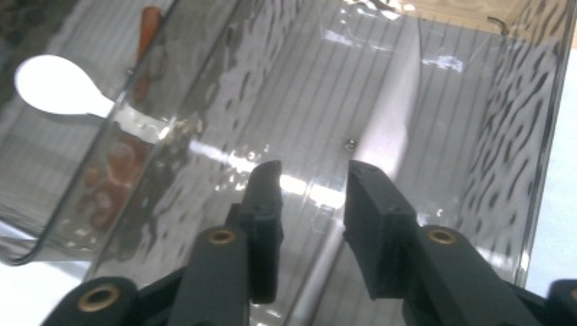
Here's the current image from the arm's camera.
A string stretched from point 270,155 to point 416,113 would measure 4.0 inches.
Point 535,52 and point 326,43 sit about 5.0 inches from each other.
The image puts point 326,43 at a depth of 9.2 inches.
